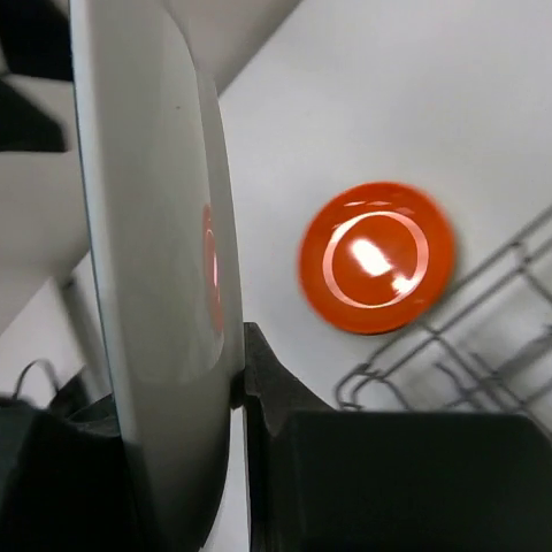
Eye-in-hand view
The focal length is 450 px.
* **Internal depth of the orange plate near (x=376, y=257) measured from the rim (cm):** 1.3
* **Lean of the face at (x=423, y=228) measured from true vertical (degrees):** 74
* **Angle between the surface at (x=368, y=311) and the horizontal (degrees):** 17
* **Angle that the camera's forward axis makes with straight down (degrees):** 34
